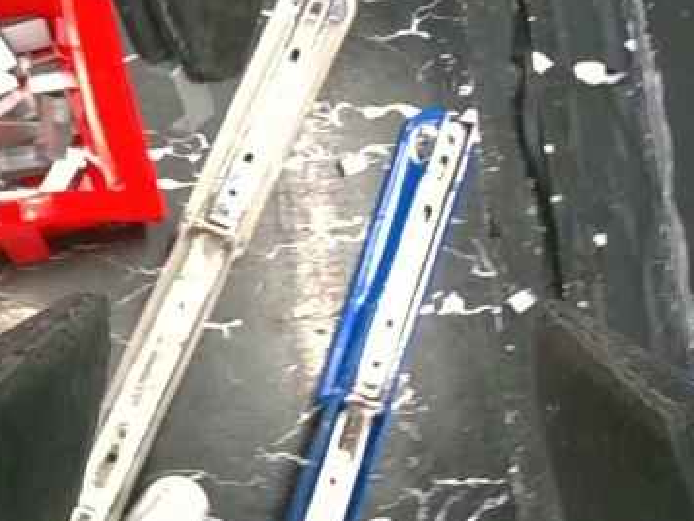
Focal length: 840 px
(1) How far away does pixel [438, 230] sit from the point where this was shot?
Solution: Pixel [438, 230] sits about 15.4 in away.
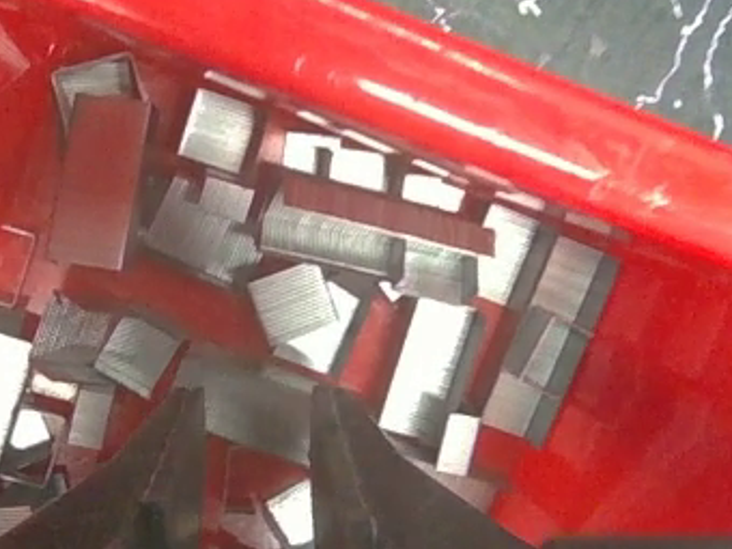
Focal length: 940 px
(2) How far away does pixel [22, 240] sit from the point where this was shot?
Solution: Pixel [22, 240] sits about 5.8 in away.
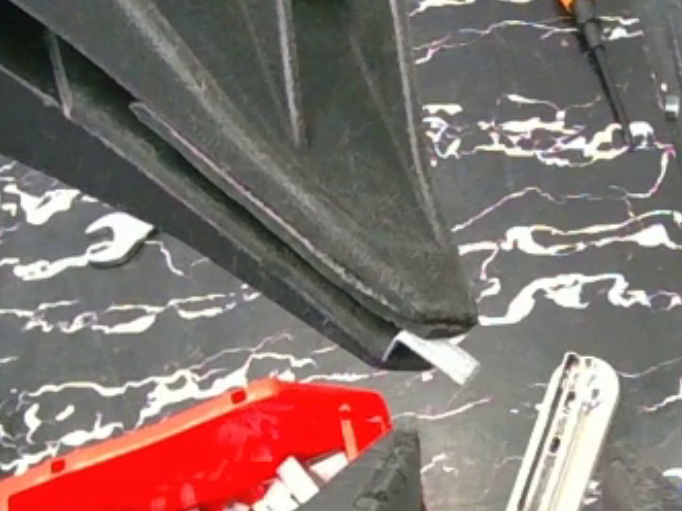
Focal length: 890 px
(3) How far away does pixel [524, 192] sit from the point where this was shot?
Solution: Pixel [524, 192] sits about 21.3 in away.
